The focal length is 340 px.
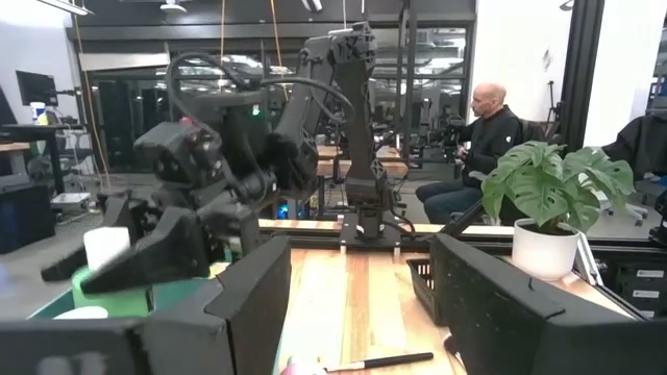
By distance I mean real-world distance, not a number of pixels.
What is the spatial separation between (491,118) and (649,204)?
2565 millimetres

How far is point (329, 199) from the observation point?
2.974m

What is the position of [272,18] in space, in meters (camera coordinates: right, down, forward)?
(-0.749, -2.043, 3.978)

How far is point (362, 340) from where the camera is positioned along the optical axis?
415 millimetres

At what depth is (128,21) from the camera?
4146 millimetres

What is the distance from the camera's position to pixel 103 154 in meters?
4.496

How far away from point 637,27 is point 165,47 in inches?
206.26

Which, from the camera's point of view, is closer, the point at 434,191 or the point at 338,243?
the point at 338,243

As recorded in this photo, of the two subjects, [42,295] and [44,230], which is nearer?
[42,295]

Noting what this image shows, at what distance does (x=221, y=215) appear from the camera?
242 millimetres

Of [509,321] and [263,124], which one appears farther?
[263,124]

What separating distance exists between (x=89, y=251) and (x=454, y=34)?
4497 millimetres

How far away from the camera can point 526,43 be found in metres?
3.764

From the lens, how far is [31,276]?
2.366m

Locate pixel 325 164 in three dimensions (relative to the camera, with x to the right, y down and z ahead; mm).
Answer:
(-57, -150, 1918)

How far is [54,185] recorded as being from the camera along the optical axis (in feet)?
11.708

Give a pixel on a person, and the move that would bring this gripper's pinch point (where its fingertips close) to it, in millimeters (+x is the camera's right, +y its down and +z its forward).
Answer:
[490,135], offset (899, -341, 1870)

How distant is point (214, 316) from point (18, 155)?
4269 millimetres
